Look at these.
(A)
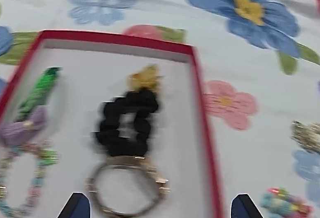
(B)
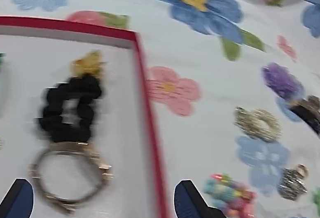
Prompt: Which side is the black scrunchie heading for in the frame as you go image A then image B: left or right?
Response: left

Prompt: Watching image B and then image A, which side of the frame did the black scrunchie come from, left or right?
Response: left

